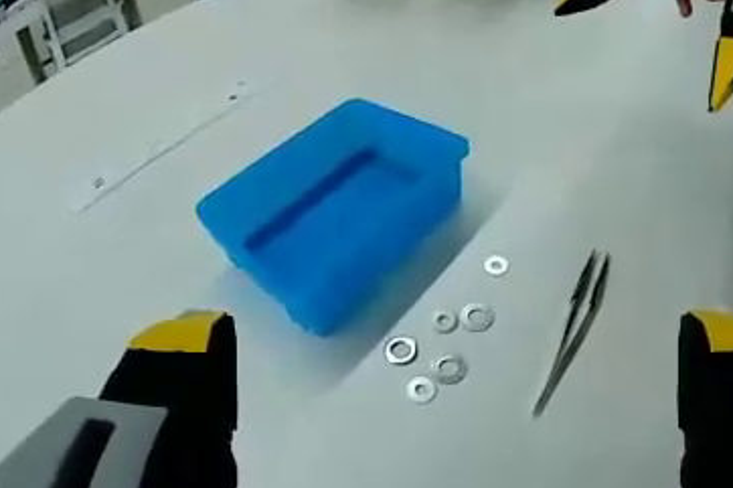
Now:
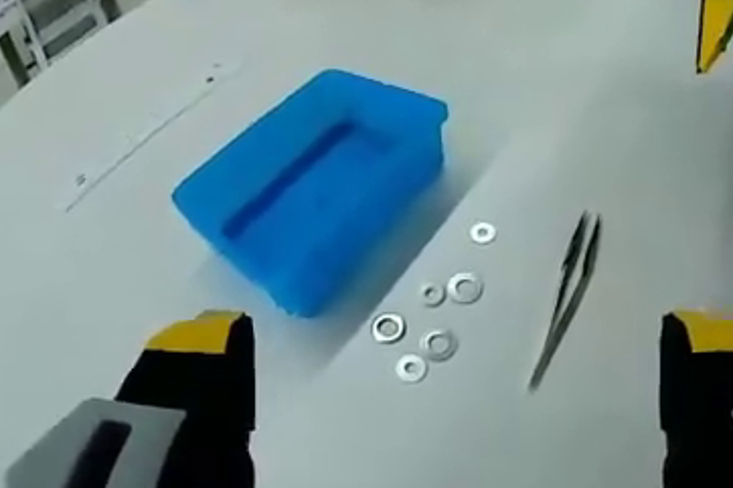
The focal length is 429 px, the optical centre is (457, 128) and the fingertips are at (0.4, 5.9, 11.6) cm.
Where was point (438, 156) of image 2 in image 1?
[456, 190]
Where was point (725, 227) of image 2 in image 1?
[731, 269]
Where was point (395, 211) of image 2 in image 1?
[413, 240]
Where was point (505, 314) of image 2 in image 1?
[514, 343]
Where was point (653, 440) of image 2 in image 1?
[665, 453]
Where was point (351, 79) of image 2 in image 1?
[375, 110]
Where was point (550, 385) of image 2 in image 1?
[555, 411]
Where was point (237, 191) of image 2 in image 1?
[261, 208]
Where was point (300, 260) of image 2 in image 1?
[319, 279]
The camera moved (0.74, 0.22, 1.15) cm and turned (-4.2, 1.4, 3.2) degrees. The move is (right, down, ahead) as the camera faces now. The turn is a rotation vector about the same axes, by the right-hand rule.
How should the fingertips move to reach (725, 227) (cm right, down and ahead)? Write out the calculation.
Match in image 1: (731, 269)
Lens distortion: too large to triangulate
Depth ≈ 24.8 cm
Right of the camera ≈ 18.5 cm
Down from the camera ≈ 6.8 cm
From the fingertips = (right, down, depth) - fingertips = (18.5, 6.8, 24.8) - (0.4, 5.9, 11.6) = (18.1, 0.9, 13.2) cm
Would closing now pinch that exact spot? no
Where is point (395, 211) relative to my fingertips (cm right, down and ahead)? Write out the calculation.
Match in image 1: (413, 240)
Lens distortion: small
With the camera's turn undone = (413, 240) rotated by (4.2, -1.4, -3.2) degrees = (409, 210)
Shift in x = 409 - 395 = 14 px
Pixels from centre = 409 - 457 = -48 px
Depth = (focal length · move right - pixels from centre · move ahead) / shift = (429 · 0.74 - (-48) · 1.15) / 14 = (317.46 - (-55.2)) / 14 = 372.66 / 14 = 26.6 cm
Right of the camera ≈ -3.9 cm
Down from the camera ≈ 5.3 cm
From the fingertips = (right, down, depth) - fingertips = (-3.9, 5.3, 26.6) - (0.4, 5.9, 11.6) = (-4.3, -0.6, 15.0) cm
Would closing now pinch that exact spot? no
